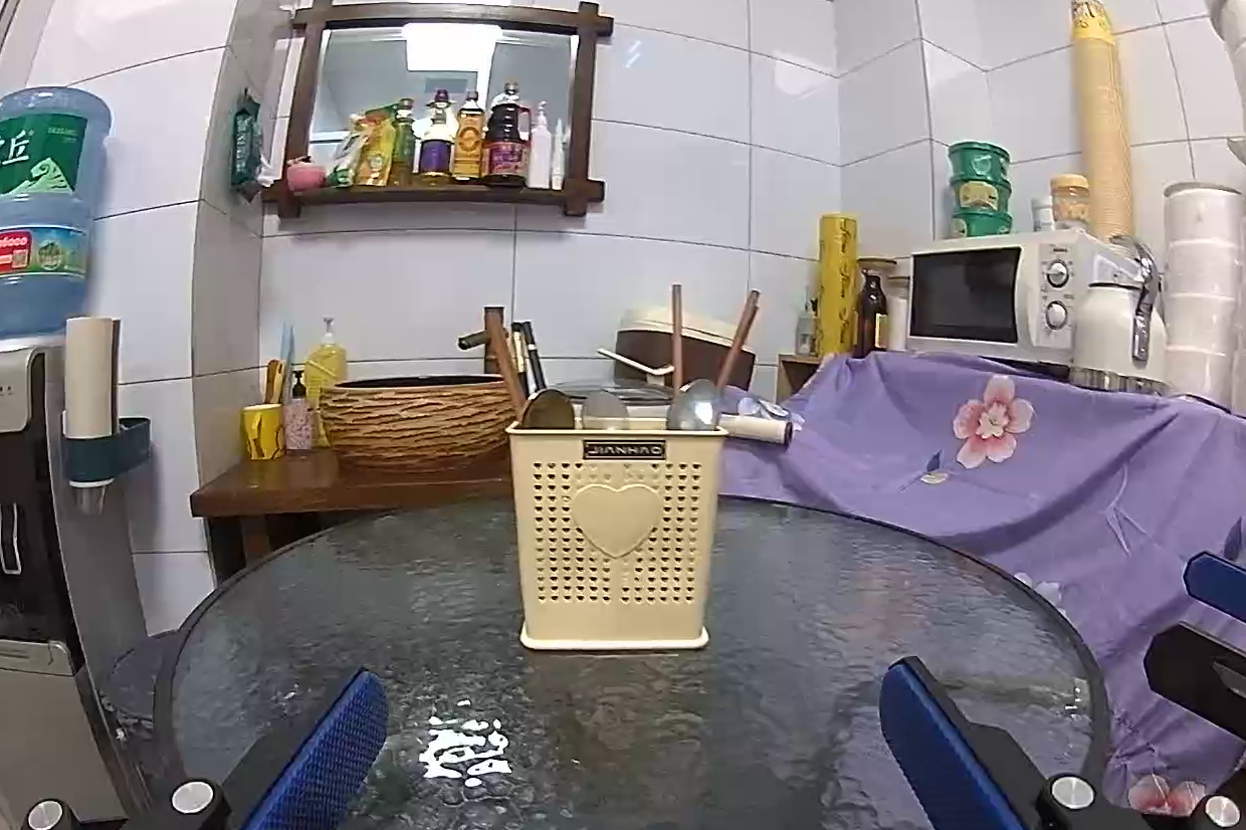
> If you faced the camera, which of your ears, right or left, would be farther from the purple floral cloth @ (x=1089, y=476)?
right
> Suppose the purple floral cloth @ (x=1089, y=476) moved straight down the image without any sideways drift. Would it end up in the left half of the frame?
no
